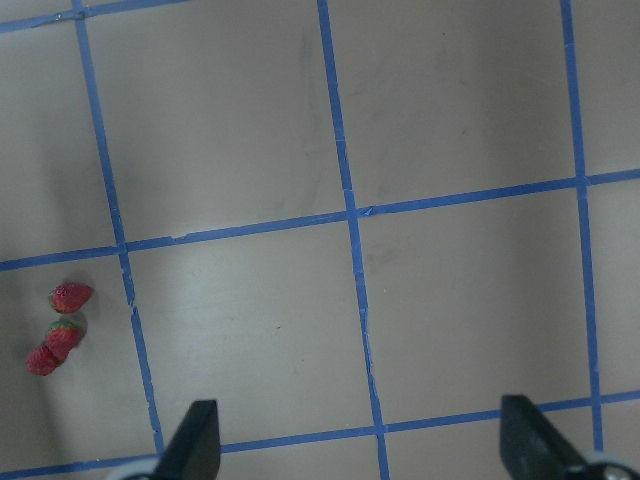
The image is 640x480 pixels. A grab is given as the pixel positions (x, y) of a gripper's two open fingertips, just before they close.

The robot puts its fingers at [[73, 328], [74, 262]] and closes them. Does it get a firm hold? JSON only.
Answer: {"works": false, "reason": "blocked"}

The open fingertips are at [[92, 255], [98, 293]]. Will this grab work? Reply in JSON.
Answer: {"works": false, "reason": "misses"}

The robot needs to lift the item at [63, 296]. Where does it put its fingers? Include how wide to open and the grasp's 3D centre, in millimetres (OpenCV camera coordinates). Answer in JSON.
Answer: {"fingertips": [[62, 273], [85, 317]], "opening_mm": 51, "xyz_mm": [-260, 57, 486]}

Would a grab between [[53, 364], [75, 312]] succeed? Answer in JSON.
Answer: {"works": false, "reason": "finger_hits_object"}

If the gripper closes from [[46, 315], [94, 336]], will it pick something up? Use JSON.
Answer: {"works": true}

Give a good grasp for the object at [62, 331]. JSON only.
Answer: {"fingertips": [[40, 332], [78, 359]]}

